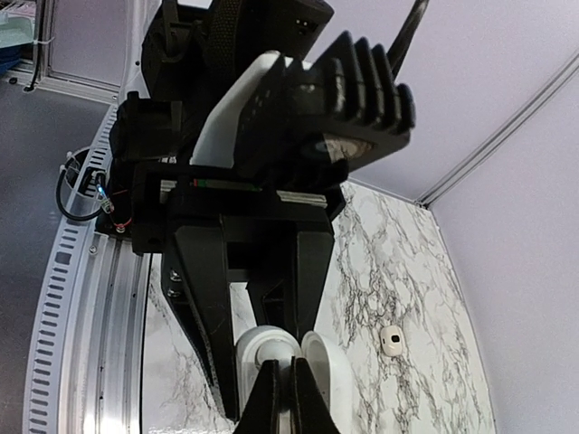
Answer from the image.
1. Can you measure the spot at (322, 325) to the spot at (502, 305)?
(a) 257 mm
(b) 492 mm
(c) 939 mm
b
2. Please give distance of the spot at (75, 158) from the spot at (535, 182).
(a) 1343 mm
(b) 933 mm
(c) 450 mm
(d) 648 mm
b
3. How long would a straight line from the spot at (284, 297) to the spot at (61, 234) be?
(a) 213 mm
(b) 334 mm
b
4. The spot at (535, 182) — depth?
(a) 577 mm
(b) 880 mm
a
